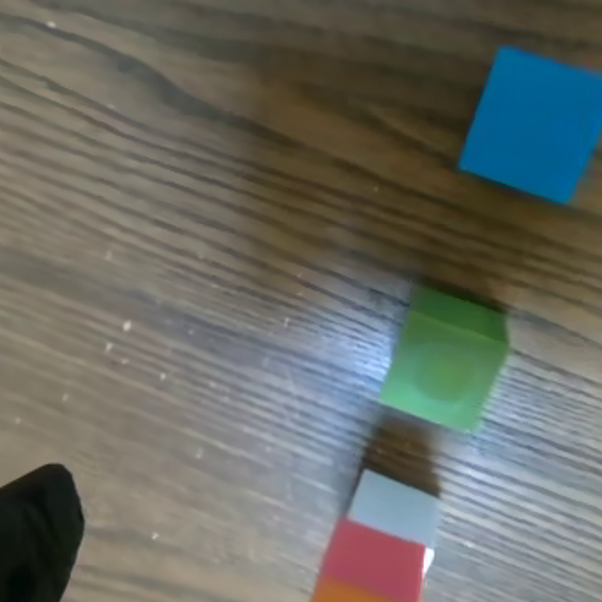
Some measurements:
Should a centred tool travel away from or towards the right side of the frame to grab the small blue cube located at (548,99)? Towards.
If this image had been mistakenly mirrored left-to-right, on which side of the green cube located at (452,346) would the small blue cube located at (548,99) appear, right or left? Left.
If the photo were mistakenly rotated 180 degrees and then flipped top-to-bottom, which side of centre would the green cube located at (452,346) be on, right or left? Left.
